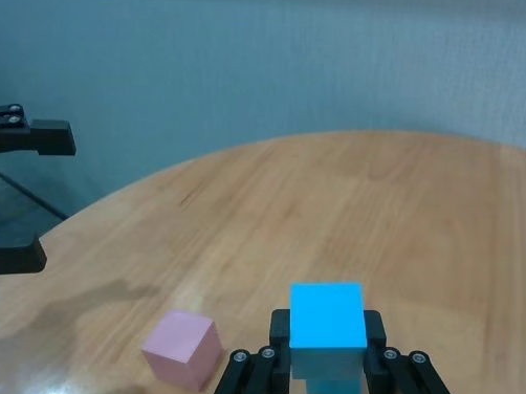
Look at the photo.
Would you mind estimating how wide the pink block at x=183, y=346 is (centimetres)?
4.2 cm.

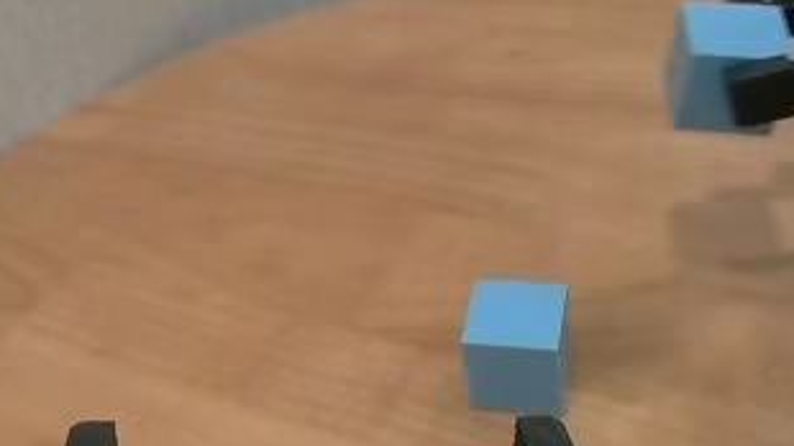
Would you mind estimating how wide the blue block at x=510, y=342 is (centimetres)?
3.0 cm.

